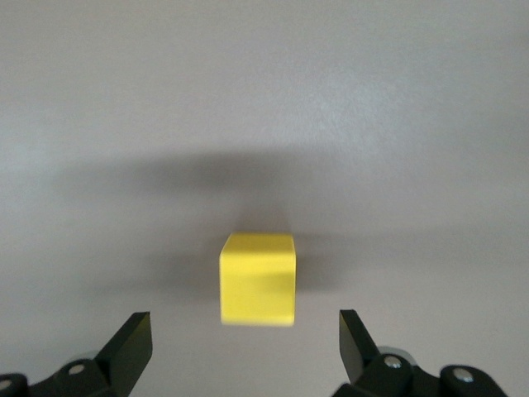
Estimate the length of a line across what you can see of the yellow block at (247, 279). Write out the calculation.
True size ≈ 4.7 cm
Edge pixels: (220, 279), (294, 279)
Apparent size = 294 - 220 = 74 px
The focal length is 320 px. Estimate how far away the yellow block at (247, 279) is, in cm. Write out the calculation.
Distance = focal length * true size / apparent size = 320 * 4.7 / 74 = 20.3 cm
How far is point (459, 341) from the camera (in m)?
0.26
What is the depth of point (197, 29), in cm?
23.2
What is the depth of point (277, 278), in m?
0.20
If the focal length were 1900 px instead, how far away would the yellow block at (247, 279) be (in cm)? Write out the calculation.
Distance = focal length * true size / apparent size = 1900 * 4.7 / 74 = 120.7 cm
